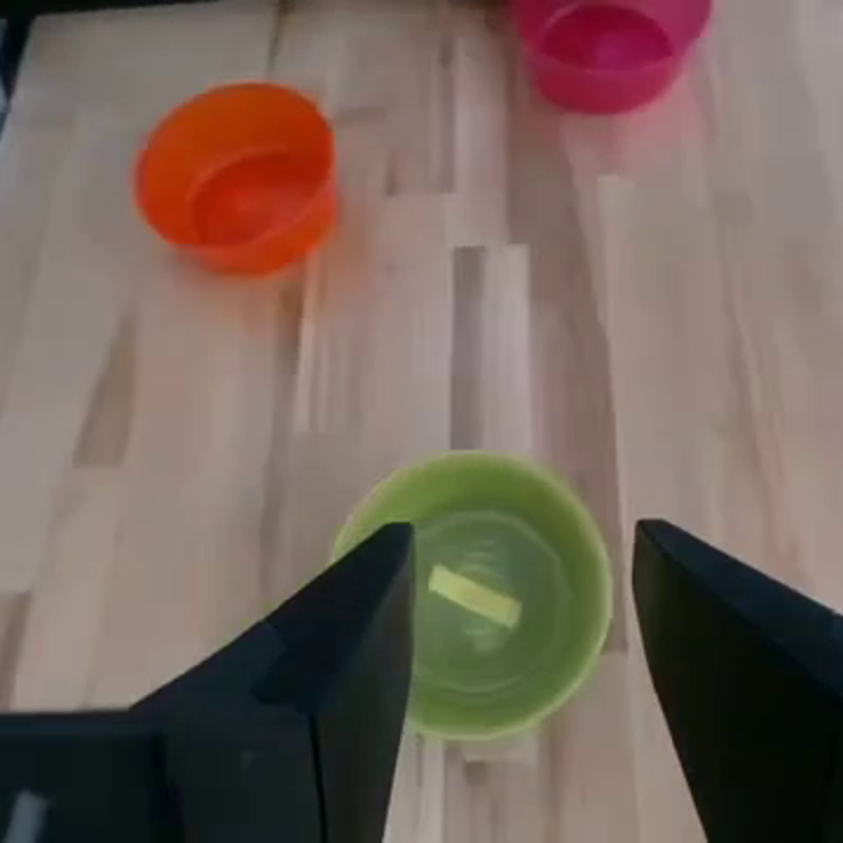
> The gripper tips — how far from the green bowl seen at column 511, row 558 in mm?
Around 243 mm to the green bowl.
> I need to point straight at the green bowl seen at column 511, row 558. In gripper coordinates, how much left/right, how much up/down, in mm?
It's 12 mm right and 124 mm down.
